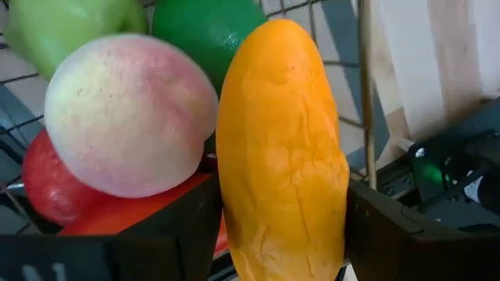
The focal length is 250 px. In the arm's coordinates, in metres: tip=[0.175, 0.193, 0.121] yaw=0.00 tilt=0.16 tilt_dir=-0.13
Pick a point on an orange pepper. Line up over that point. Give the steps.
Orange pepper: pixel (281, 156)
Going straight down, the gripper lands at: (277, 185)
Offset right in the picture ≈ -0.005 m
Offset up in the picture ≈ 0.025 m
Picture right, in the arm's axes = (cos(yaw), sin(yaw)) = (cos(0.00), sin(0.00)) = (1.000, 0.000)
Picture up, in the arm's axes = (-sin(yaw), cos(yaw)) = (0.000, 1.000)
Move = offset right × picture right + offset up × picture up = -0.005 × (1.000, 0.000) + 0.025 × (0.000, 1.000) = (-0.005, 0.025) m
New position = tip + move = (0.175, 0.193) + (-0.005, 0.025) = (0.170, 0.218) m
Distance to move = √((-0.005)² + 0.025²) = 0.025 m
Lined up before the move (within 0.02 m)? 0.025 ≥ 0.02, so no
